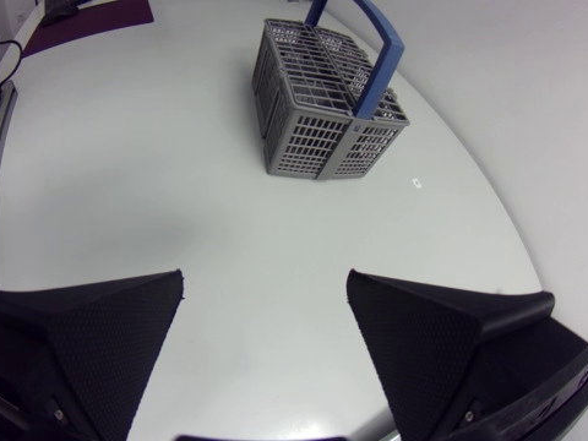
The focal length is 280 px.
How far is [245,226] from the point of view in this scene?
1.003ft

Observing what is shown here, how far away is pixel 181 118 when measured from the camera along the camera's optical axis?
0.350 meters

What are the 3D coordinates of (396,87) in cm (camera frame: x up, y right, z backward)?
(31.4, 25.3, -58.5)

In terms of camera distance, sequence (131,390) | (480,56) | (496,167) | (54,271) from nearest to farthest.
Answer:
(131,390) → (54,271) → (480,56) → (496,167)

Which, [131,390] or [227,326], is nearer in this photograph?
[131,390]

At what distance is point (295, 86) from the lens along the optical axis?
0.262 m

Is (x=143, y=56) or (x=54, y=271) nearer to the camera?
(x=54, y=271)

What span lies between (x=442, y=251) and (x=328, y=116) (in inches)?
10.69

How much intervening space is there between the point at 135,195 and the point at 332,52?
0.312 m

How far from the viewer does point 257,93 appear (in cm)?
39.4

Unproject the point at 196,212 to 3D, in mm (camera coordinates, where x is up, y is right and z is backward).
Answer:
(8, -107, -294)

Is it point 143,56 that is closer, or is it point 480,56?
point 143,56

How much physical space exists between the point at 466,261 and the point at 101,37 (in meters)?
0.835

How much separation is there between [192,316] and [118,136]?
254mm

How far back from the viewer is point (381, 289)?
8.2 cm

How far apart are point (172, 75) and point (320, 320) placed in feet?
1.412

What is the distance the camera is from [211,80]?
0.406 m

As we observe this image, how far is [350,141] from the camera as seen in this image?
30.0 cm

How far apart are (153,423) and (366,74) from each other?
0.467 m

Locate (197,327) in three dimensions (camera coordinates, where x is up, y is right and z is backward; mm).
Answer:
(-103, -89, -241)

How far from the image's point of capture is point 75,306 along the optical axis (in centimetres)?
4.3

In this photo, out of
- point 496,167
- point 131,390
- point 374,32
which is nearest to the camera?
point 131,390

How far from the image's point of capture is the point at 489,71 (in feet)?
1.446
